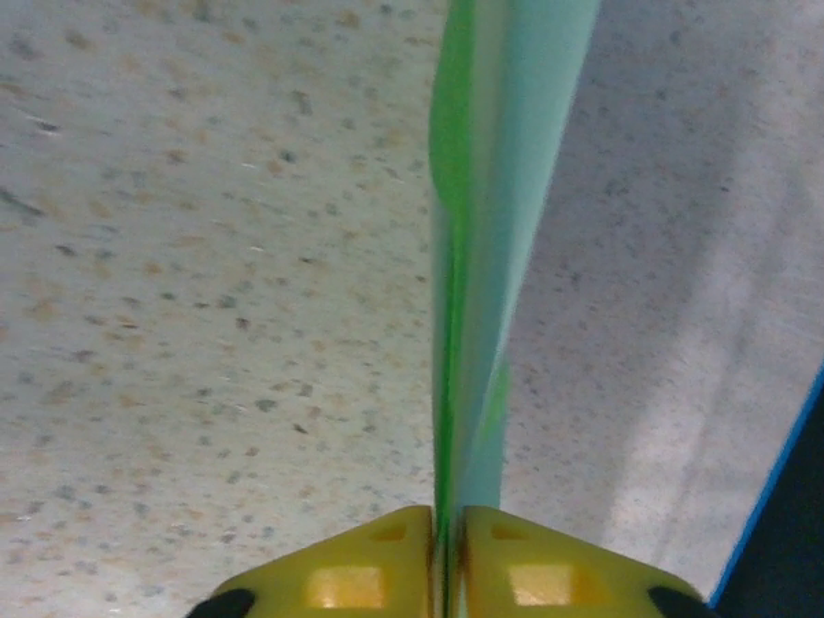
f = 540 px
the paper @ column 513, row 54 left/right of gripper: right
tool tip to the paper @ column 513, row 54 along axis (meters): 0.084
